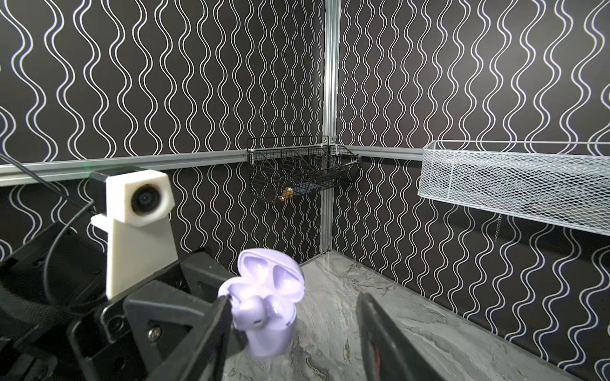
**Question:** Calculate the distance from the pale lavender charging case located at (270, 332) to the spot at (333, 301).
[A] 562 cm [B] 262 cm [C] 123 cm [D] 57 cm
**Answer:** [D]

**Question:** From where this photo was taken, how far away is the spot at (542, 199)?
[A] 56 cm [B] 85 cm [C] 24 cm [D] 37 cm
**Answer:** [D]

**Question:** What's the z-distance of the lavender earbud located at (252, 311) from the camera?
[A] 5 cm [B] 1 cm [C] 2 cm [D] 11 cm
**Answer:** [D]

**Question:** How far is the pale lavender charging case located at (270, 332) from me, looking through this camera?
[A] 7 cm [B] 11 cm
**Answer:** [B]

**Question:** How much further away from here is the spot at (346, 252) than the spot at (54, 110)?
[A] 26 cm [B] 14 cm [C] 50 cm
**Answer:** [C]

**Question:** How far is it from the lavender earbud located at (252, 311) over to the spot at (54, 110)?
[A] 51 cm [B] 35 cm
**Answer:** [A]

